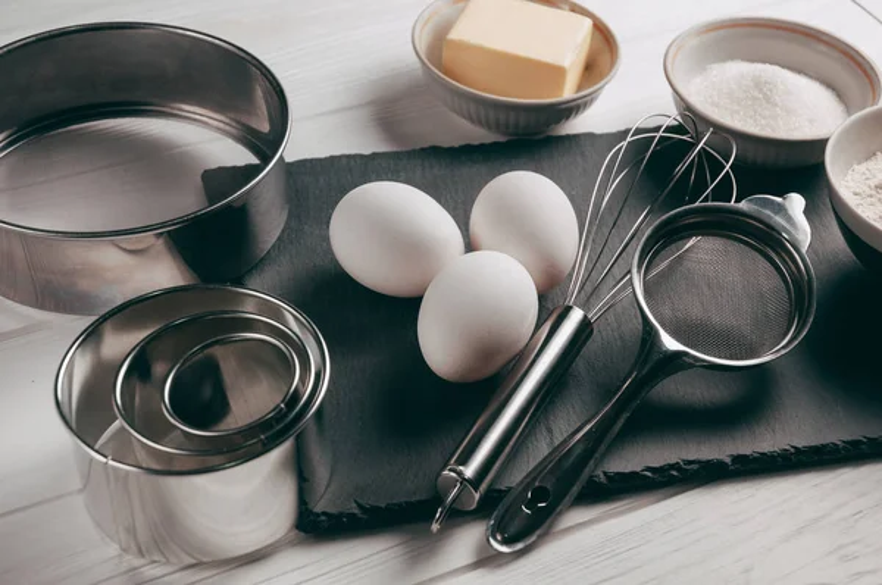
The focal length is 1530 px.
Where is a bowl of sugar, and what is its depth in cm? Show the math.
Location: (771, 85)
Edge pixels: (665, 68), (876, 103)
Size in pixels = √((876 − 665)² + (103 − 68)²) = 214 px
Actual size ≈ 9.8 cm
Distance = focal length × actual size ÷ size in pixels = 1530 × 9.8 ÷ 214 = 70.1 cm
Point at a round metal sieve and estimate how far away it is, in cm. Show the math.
Location: (687, 327)
Edge pixels: (496, 547), (801, 200)
Size in pixels = √((801 − 496)² + (547 − 200)²) = 462 px
Actual size ≈ 18.3 cm
Distance = focal length × actual size ÷ size in pixels = 1530 × 18.3 ÷ 462 = 60.6 cm
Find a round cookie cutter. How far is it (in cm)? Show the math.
Location: (171, 481)
Edge pixels: (135, 299), (221, 557)
Size in pixels = √((221 − 135)² + (557 − 299)²) = 272 px
Actual size ≈ 9.2 cm
Distance = focal length × actual size ÷ size in pixels = 1530 × 9.2 ÷ 272 = 51.7 cm
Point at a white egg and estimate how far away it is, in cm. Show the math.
Location: (477, 316)
Edge pixels: (437, 374), (515, 260)
Size in pixels = √((515 − 437)² + (374 − 260)²) = 138 px
Actual size ≈ 5.0 cm
Distance = focal length × actual size ÷ size in pixels = 1530 × 5.0 ÷ 138 = 55.4 cm
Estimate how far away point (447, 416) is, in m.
0.57
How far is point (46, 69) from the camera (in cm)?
69.3
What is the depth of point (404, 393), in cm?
57.8
